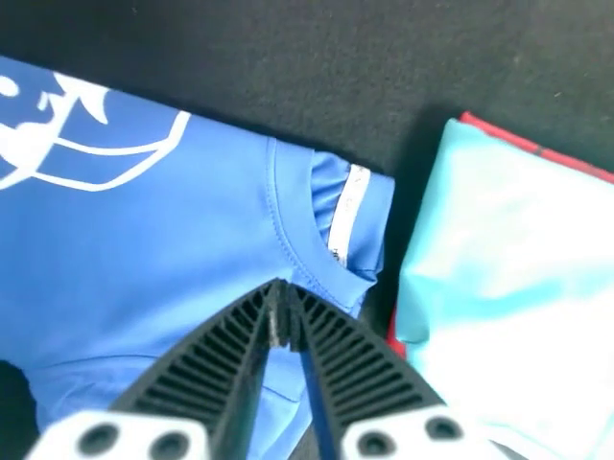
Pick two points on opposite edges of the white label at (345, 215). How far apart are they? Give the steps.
Physical size ≈ 5.1 cm
Edges: (335, 257), (359, 166)
Size in pixels = √((359 − 335)² + (257 − 166)²) = 94 px
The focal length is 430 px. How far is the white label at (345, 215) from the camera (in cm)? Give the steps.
Distance from the camera = focal length × physical size ÷ size in pixels = 430 × 5.1 ÷ 94 = 23.3 cm
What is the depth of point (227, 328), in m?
0.11
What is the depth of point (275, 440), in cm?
24.7
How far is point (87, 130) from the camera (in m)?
0.23
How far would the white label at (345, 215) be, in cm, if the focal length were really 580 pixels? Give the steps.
Distance from the camera = focal length × physical size ÷ size in pixels = 580 × 5.1 ÷ 94 = 31.5 cm
